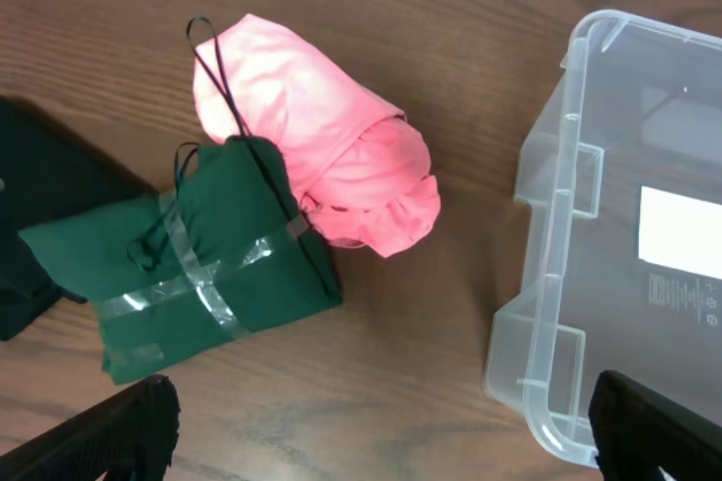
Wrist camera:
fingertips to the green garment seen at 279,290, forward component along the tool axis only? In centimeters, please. 19.1 centimeters
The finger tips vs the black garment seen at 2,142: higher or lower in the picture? lower
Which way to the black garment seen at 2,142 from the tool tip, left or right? left
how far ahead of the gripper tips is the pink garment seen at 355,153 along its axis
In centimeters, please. 25.3 centimeters
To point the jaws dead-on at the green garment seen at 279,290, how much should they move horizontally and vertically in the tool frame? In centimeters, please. 6.8 centimeters to the left; 9.4 centimeters down
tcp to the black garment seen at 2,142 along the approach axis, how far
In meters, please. 0.258 meters
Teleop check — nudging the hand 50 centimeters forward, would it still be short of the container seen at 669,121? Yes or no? no
